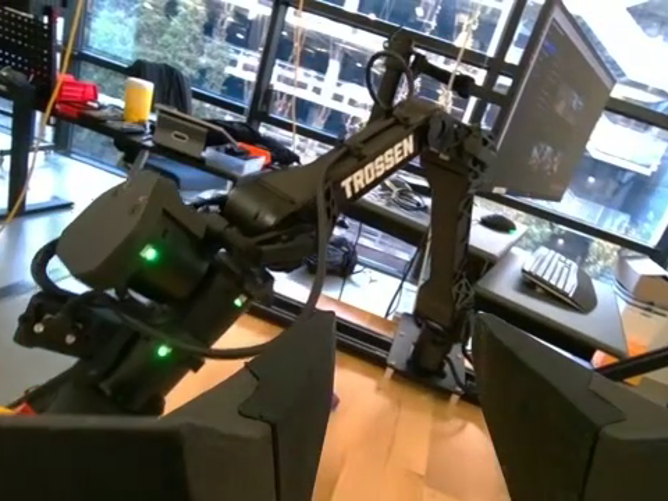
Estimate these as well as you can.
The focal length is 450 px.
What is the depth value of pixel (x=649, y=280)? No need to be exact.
Roughly 301 centimeters.
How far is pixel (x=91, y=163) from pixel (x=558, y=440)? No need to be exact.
Roughly 423 centimeters.
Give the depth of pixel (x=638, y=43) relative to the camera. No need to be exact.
Roughly 301 centimeters.
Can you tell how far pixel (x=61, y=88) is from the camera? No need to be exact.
Roughly 213 centimeters.
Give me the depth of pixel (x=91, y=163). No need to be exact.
Roughly 373 centimeters.
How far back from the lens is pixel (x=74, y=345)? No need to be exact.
Roughly 32 centimeters.
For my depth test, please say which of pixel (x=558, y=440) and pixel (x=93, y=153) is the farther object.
Pixel (x=93, y=153).
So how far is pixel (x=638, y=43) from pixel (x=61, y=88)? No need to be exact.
Roughly 356 centimeters.
